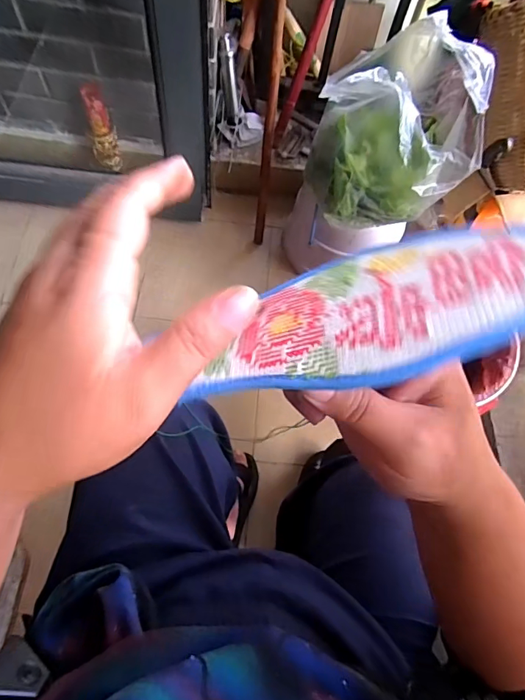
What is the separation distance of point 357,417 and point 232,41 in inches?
41.85

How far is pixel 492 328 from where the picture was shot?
0.157 metres

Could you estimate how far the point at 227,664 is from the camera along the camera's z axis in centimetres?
24.9

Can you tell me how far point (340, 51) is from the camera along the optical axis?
3.747 feet

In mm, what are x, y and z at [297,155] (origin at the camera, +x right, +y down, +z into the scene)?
(92, -508, 1176)

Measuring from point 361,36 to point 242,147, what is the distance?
394 mm

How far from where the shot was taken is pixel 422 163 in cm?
76.0

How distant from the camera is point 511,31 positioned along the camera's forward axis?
30.93 inches

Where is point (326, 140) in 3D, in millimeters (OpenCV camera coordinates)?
(124, -405, 871)

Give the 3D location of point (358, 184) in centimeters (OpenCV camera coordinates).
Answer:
(18.1, -31.3, 85.2)

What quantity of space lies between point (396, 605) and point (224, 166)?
1057 mm

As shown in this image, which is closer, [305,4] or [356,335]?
[356,335]

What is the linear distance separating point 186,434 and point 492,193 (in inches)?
33.34

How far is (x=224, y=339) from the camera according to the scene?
0.548 feet

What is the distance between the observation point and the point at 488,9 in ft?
2.687

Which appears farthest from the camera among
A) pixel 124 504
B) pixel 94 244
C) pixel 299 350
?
pixel 124 504

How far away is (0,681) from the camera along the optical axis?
0.223 m

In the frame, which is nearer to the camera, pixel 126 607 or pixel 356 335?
pixel 356 335

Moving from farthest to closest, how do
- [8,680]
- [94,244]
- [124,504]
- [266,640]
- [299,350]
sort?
[124,504] > [266,640] > [8,680] > [299,350] > [94,244]

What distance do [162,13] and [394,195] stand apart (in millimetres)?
484

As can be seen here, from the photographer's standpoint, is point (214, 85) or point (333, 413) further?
point (214, 85)

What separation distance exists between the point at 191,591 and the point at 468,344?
29.8cm

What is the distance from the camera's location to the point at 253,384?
7.77 inches
